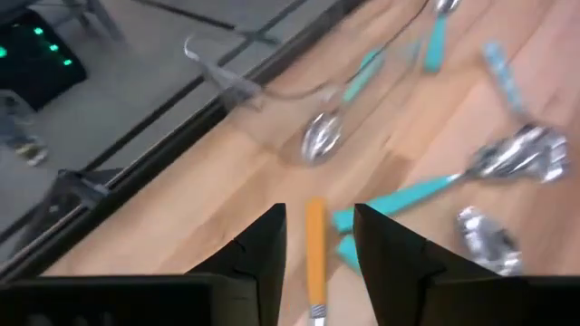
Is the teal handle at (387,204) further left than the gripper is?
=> no
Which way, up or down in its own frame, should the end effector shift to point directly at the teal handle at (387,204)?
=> down
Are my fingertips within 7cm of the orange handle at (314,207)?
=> no
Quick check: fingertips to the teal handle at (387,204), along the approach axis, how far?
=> ~14.2cm
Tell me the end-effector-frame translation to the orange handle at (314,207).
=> 1.0cm right, then 7.7cm down, then 15.2cm forward
